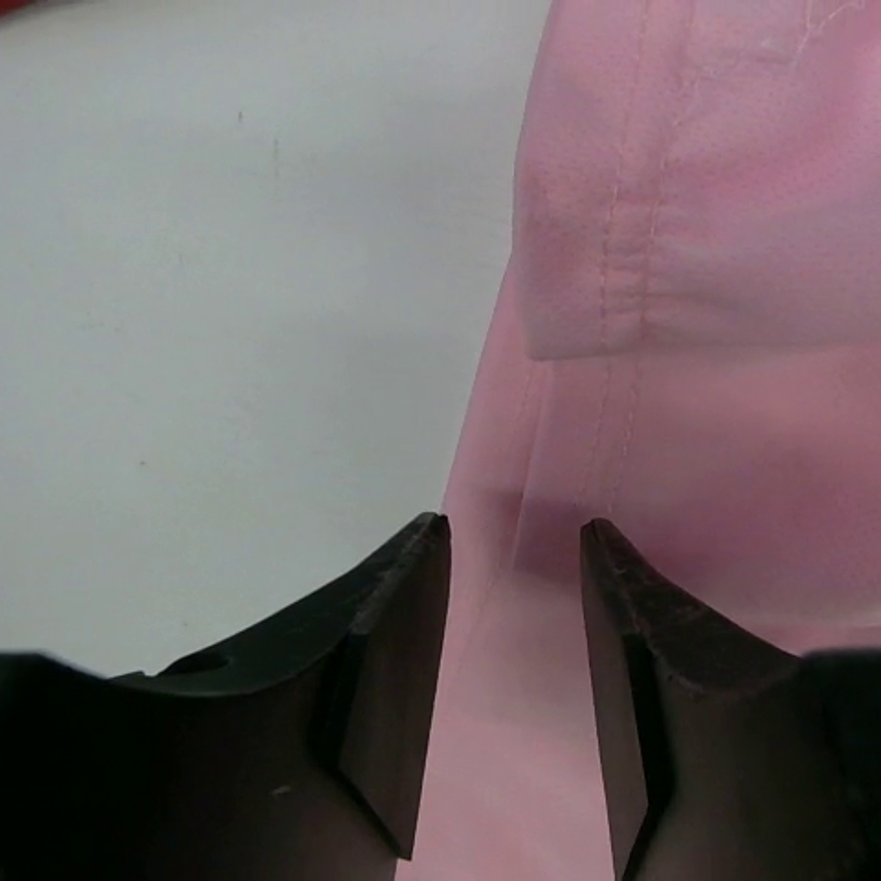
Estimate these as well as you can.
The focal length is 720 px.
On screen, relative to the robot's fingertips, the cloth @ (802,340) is higher.
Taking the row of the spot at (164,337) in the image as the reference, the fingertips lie below it.
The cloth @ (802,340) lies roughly 70 millimeters from the fingertips.
